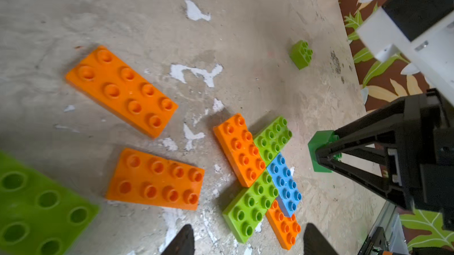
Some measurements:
How far must you still advance to be level with the orange brick at [102, 76]? In centimetres, please.
6.6 centimeters
How would you describe where the lime green brick at [35, 216] is, relative to the fingers, on all three gripper axes? In centimetres, please.
10.8 centimeters to the left, then 0.7 centimeters up, then 0.5 centimeters forward
Left/right offset of the orange brick at [102, 76] with respect to the end effector? In centimetres, please.
9.9 centimeters to the left
whats the distance gripper tips -> the blue brick at [288, 198]
In centimetres, please.
13.5 centimeters
